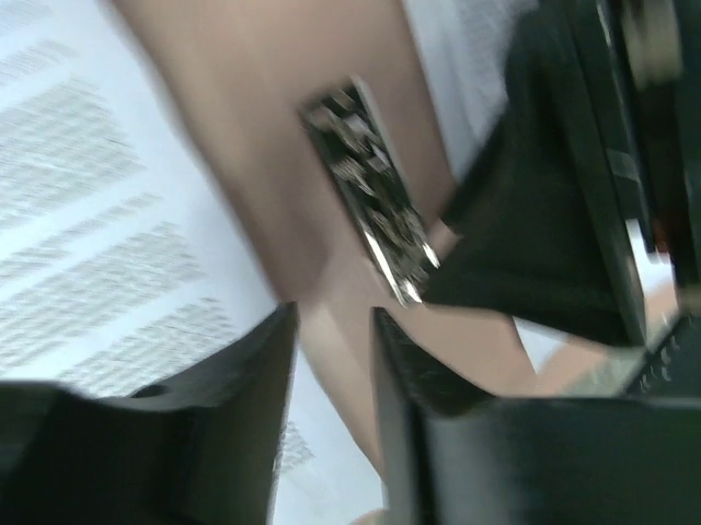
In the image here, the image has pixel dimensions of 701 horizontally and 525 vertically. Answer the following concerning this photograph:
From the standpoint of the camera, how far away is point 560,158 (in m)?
0.10

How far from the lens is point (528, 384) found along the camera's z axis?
0.24 m

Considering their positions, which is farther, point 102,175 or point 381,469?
point 102,175

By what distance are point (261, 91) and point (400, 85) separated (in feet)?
0.20

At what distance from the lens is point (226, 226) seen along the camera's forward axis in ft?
0.58

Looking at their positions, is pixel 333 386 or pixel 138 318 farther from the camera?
pixel 333 386

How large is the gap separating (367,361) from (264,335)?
0.11m

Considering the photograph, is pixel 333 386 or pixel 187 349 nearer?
pixel 187 349

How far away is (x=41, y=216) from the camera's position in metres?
0.16

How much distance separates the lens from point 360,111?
0.18m

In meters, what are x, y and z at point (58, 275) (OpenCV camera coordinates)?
(-0.112, 0.004, 0.163)

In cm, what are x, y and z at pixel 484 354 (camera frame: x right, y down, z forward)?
(7.3, 4.9, 23.1)

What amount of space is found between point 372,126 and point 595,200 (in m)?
0.11

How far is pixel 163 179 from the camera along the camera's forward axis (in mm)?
167

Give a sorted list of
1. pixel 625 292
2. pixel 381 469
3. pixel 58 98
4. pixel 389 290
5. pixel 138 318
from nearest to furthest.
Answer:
pixel 381 469
pixel 625 292
pixel 58 98
pixel 138 318
pixel 389 290

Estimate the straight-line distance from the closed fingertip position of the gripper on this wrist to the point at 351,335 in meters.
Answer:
0.06

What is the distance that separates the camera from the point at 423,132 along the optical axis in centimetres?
19.4

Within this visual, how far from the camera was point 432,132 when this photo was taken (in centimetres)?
19.6

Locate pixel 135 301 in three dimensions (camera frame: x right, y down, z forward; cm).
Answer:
(-8.7, 1.5, 17.3)

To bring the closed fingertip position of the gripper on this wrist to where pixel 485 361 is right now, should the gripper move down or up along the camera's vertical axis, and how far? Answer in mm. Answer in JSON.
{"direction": "down", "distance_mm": 35}

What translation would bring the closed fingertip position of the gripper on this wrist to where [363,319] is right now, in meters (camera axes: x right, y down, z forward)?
(0.013, 0.008, 0.056)

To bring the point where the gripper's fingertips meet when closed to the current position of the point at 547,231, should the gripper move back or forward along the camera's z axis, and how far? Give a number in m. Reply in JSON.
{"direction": "back", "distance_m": 0.029}

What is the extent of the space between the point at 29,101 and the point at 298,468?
192 mm

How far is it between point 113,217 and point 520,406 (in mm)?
171

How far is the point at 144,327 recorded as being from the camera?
17.6 cm

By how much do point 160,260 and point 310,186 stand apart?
0.07 m

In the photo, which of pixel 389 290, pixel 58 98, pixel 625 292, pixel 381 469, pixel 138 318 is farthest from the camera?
pixel 389 290
